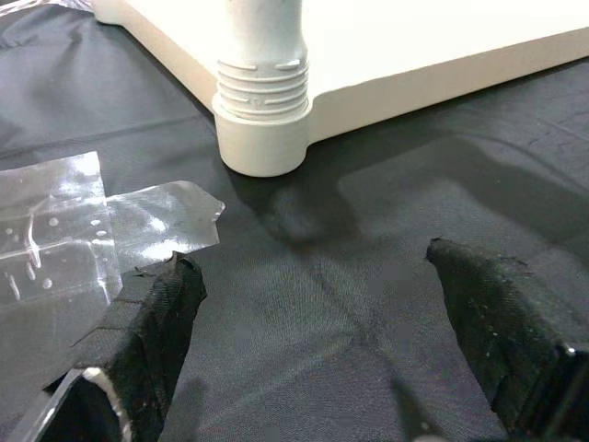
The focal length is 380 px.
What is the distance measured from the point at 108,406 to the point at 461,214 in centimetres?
18.9

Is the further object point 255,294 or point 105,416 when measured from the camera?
point 255,294

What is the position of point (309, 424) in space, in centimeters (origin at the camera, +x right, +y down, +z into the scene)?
(0.4, 6.8, 12.3)

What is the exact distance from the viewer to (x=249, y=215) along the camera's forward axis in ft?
0.638

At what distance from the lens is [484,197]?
0.701 ft

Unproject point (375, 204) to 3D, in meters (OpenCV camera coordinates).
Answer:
(0.043, -0.008, 0.205)

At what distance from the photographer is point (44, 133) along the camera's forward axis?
243mm

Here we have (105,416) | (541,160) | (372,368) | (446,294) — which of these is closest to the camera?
(105,416)

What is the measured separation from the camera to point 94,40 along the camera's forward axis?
0.367 metres

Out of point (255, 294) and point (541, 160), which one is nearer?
point (255, 294)

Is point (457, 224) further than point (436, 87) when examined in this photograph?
No

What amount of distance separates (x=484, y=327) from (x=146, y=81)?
1.020 feet

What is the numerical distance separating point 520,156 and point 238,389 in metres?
0.230

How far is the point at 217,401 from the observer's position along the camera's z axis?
127mm

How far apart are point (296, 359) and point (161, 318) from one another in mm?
76

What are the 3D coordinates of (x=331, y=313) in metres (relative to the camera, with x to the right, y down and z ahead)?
(0.015, 0.039, 0.154)

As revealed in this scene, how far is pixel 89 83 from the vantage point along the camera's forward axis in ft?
0.983

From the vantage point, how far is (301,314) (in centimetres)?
15.3

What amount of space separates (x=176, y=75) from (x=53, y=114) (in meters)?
0.093

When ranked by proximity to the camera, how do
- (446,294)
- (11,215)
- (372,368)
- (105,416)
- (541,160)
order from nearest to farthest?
(105,416)
(446,294)
(372,368)
(11,215)
(541,160)

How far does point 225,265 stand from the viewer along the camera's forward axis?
0.170 m

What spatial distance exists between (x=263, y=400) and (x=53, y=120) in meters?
0.241

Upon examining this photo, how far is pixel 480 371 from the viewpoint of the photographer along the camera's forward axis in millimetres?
81
